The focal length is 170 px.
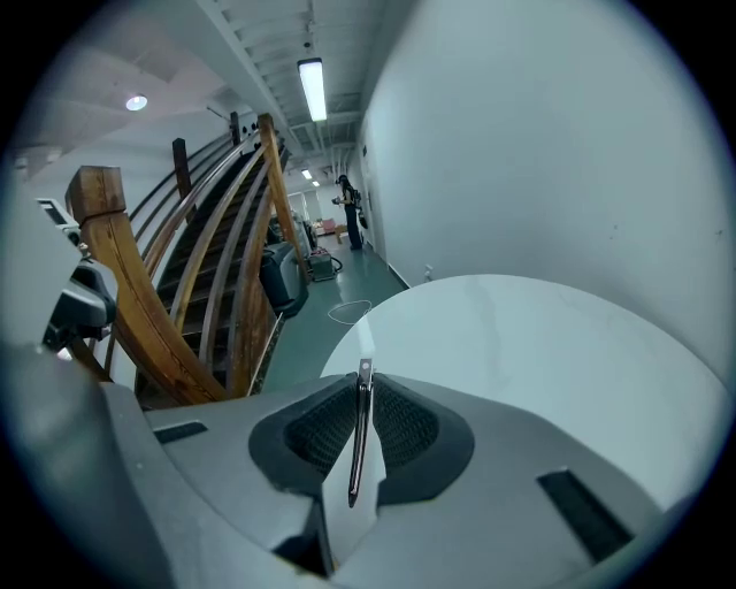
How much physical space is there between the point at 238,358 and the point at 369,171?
282.4cm

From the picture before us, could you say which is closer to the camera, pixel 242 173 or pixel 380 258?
pixel 242 173

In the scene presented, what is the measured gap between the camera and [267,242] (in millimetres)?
2318

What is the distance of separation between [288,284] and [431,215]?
1469 mm

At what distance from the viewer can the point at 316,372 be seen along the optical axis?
1.114 m

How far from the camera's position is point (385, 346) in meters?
0.242

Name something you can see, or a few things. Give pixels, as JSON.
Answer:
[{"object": "thin dark metal clip", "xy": [357, 450]}]

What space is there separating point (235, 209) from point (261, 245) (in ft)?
1.728

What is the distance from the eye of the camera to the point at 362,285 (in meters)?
2.166

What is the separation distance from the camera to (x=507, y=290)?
301 millimetres

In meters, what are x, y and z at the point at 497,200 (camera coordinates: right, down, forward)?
(0.487, -0.341, 0.517)

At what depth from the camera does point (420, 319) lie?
28.1 cm

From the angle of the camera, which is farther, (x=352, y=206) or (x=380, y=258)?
(x=352, y=206)

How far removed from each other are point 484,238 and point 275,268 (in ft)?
5.387

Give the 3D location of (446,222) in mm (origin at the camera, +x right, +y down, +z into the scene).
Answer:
(452, -393, 900)

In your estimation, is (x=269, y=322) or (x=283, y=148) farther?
(x=283, y=148)

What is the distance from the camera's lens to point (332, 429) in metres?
0.076

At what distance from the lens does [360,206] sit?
11.801ft
